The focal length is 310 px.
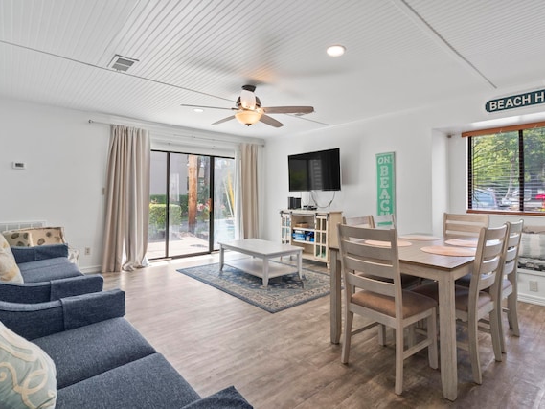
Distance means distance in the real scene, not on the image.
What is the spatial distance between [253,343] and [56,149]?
13.3 ft

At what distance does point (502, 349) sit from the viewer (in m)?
2.27

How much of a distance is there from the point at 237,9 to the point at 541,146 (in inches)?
156

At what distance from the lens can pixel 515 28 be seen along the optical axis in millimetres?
2267

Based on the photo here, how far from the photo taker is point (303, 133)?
599 centimetres

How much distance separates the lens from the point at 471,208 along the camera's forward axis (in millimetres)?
4365

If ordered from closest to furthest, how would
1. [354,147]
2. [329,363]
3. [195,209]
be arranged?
[329,363] < [354,147] < [195,209]

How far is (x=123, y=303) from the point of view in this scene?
1903mm

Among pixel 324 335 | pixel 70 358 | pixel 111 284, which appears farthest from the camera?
pixel 111 284

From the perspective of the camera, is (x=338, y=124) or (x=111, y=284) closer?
(x=111, y=284)

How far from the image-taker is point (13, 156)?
4.20 meters

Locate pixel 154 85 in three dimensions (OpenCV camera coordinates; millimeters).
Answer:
(-1352, -1367, 3569)

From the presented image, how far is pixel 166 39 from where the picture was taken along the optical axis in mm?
2516

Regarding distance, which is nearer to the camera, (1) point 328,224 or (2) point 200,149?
(1) point 328,224

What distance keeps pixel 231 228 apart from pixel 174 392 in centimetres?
543

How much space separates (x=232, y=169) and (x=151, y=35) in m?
4.12

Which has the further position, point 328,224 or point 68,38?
point 328,224

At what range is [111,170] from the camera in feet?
15.9

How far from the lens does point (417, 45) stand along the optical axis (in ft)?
8.38

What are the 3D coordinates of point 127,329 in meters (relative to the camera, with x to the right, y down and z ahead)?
(-0.79, 0.68, 1.70)

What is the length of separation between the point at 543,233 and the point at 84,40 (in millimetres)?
5128

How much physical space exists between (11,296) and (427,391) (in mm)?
2524

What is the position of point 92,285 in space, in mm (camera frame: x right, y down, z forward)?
(-1300, 589, 2255)
